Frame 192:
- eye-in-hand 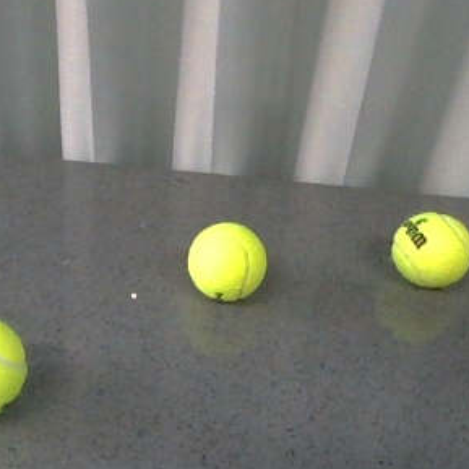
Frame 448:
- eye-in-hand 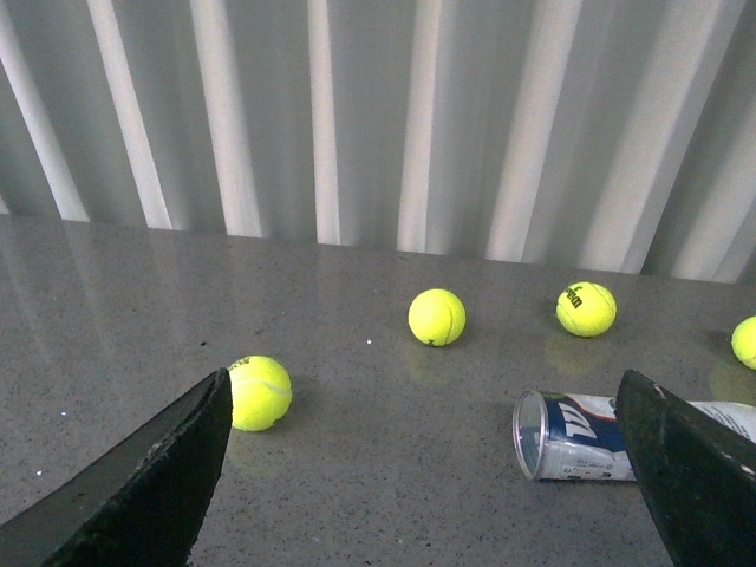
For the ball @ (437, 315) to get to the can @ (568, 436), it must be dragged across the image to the right.
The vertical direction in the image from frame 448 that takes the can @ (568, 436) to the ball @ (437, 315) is up.
